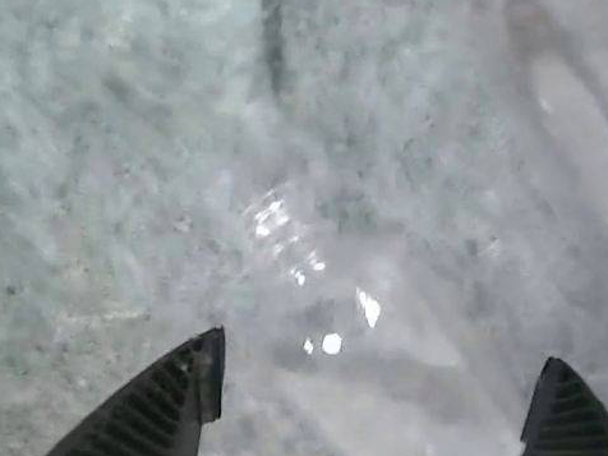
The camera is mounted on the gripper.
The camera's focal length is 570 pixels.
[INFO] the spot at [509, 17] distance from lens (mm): 121
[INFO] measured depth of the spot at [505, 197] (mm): 134
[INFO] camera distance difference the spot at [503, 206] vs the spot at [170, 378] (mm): 23
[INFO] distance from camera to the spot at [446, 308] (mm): 144
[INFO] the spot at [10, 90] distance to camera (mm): 130
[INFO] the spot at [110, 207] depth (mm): 139
